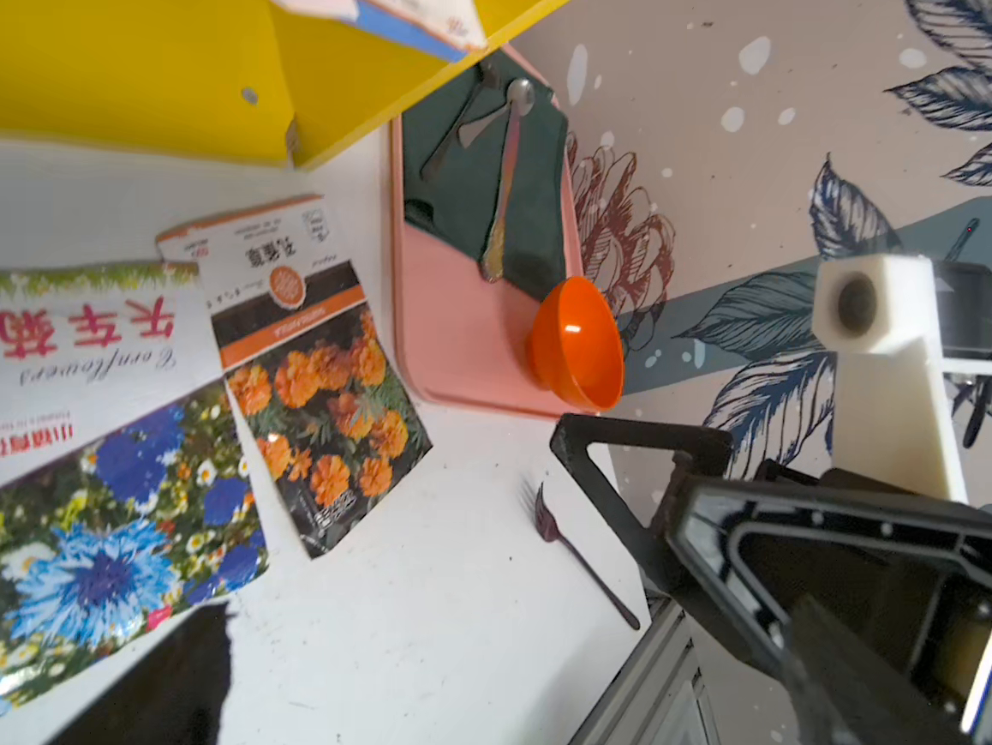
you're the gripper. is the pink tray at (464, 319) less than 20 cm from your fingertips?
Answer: no
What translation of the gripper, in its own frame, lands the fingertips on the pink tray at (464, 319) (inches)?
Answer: left by 1.4 in, down by 5.2 in, forward by 13.4 in
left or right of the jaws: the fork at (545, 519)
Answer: right
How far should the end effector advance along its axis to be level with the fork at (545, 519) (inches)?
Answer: ~11.3 in
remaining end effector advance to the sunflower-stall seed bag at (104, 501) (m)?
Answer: ~0.114 m
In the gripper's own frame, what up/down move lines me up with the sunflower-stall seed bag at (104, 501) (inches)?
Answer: down by 3.5 in
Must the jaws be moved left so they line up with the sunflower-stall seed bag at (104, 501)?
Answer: yes
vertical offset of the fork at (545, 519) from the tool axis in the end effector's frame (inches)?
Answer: down by 11.0 in
